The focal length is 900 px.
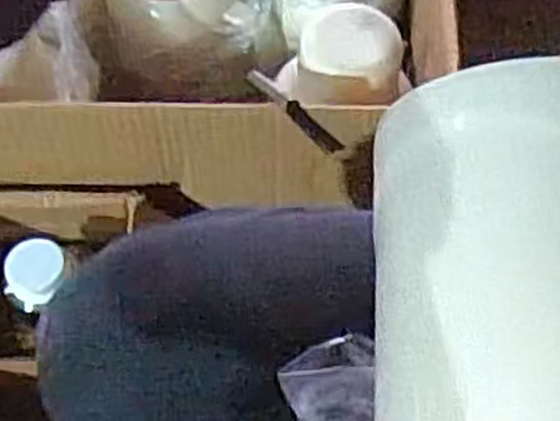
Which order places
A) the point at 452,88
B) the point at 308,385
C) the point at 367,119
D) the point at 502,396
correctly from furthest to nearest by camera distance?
the point at 367,119
the point at 308,385
the point at 452,88
the point at 502,396

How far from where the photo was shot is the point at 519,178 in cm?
29.9

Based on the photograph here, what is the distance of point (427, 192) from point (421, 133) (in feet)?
0.077

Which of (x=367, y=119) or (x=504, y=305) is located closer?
(x=504, y=305)

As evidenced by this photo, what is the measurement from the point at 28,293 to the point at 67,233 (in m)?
0.078

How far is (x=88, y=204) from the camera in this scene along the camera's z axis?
0.679 m

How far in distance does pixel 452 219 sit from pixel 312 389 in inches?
4.34

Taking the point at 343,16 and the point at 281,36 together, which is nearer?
the point at 343,16

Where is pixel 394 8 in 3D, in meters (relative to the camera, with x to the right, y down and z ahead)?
(0.102, -0.180, 0.801)

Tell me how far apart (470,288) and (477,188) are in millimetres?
34

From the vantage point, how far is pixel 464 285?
30.3cm

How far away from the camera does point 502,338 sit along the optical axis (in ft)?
0.972

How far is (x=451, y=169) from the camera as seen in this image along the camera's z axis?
31.0cm

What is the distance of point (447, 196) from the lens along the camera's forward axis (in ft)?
1.018

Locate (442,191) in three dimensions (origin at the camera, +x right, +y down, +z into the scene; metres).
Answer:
(0.057, -0.007, 0.312)

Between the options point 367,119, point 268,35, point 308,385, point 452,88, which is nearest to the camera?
point 452,88

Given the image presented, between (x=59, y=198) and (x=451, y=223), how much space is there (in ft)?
1.426

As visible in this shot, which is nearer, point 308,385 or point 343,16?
point 308,385

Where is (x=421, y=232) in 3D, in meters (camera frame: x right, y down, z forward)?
(0.051, 0.008, 0.319)

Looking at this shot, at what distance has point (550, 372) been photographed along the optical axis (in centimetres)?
29.0

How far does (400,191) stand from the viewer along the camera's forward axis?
33.5cm

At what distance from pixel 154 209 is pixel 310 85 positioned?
0.489 ft

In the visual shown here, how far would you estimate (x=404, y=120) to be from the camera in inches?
13.39
